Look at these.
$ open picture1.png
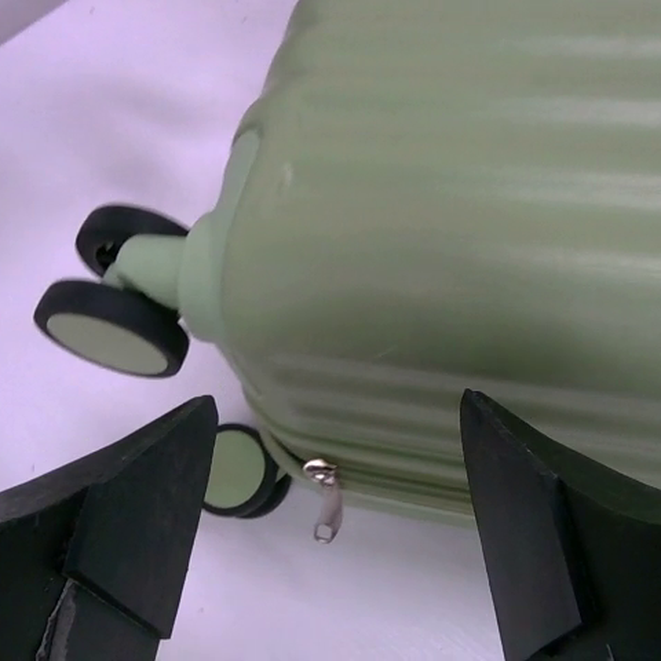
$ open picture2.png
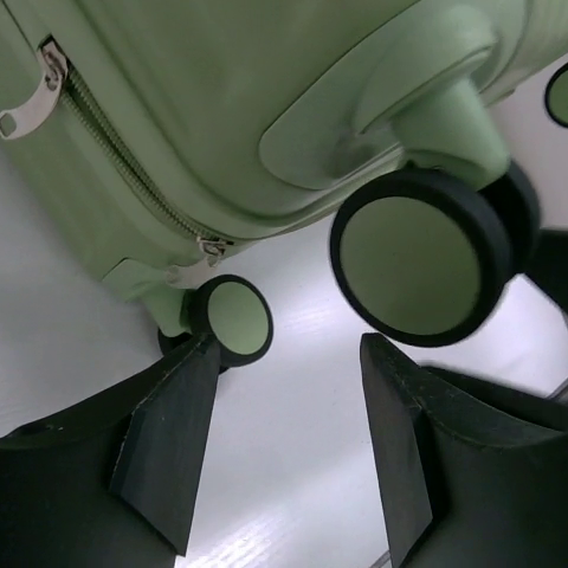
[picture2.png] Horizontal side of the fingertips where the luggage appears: left
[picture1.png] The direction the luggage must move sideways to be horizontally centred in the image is left.
